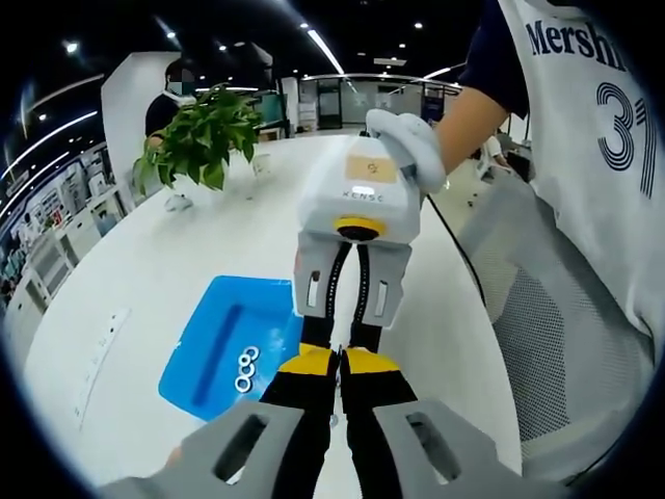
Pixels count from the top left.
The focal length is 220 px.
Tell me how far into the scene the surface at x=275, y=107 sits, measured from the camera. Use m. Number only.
1.41
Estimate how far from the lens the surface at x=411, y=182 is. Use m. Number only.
0.12
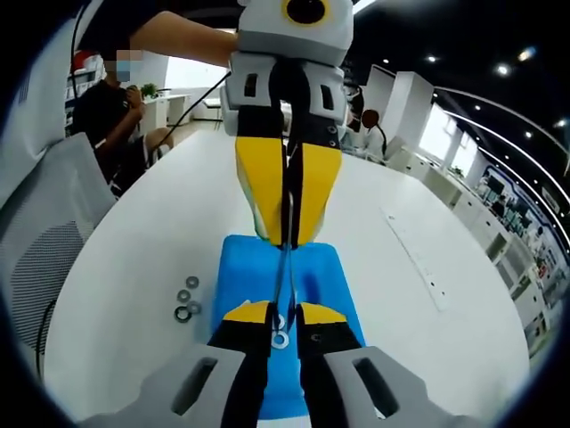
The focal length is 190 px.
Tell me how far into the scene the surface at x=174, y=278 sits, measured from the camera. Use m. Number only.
0.18
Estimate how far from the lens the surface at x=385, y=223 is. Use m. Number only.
0.39
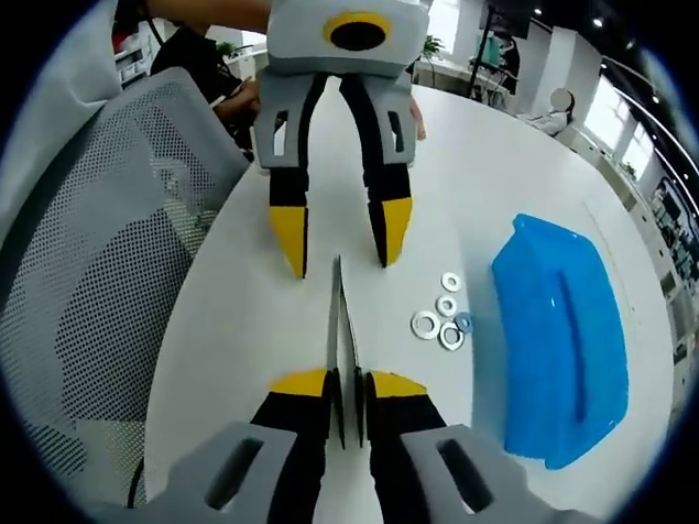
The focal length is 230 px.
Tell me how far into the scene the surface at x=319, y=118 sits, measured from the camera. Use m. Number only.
0.31
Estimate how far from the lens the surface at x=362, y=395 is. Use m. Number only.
0.11
